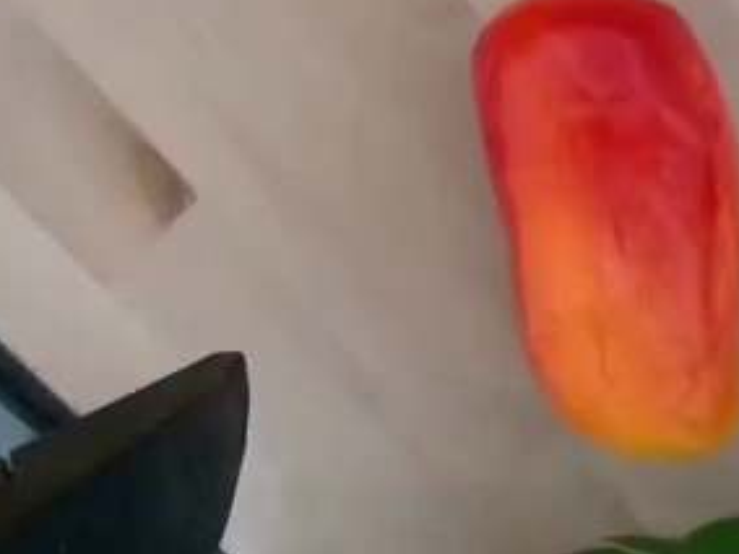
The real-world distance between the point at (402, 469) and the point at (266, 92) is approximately 12 centimetres.
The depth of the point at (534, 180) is 17 centimetres.
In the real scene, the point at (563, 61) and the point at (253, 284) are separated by 12 centimetres, point to point.
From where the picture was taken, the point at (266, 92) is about 22 centimetres away.
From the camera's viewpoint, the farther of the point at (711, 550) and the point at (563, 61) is the point at (711, 550).
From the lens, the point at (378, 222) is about 23 centimetres away.
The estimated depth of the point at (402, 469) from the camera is 27 centimetres.
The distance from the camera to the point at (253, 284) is 25 centimetres.
